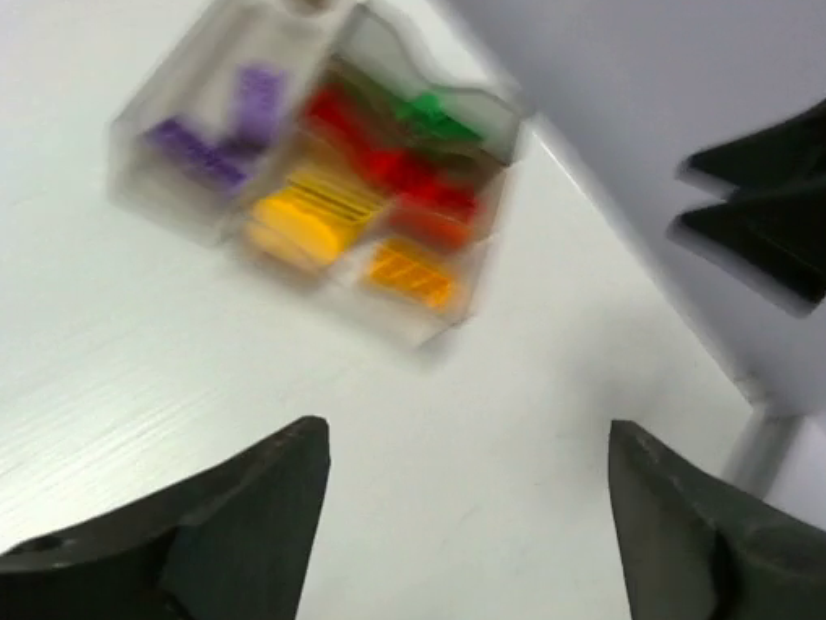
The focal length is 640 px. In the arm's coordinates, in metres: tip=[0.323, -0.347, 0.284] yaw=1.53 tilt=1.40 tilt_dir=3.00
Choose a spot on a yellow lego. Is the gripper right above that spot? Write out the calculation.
Yellow lego: pixel (408, 270)
Spot straight below the gripper: (234, 586)
Gap right in the picture ≈ 0.074 m
Gap up in the picture ≈ 0.222 m
Picture right, in the arm's axes = (cos(yaw), sin(yaw)) = (cos(1.53), sin(1.53)) = (0.041, 0.999)
Picture up, in the arm's axes = (-sin(yaw), cos(yaw)) = (-0.999, 0.041)
Move = gap right × picture right + gap up × picture up = 0.074 × (0.041, 0.999) + 0.222 × (-0.999, 0.041) = (-0.219, 0.083) m
New position = tip + move = (0.323, -0.347) + (-0.219, 0.083) = (0.104, -0.264) m
Length of the move = √((-0.219)² + 0.083²) = 0.234 m
Lined up (within 0.02 m)? 0.234 ≥ 0.02, so no
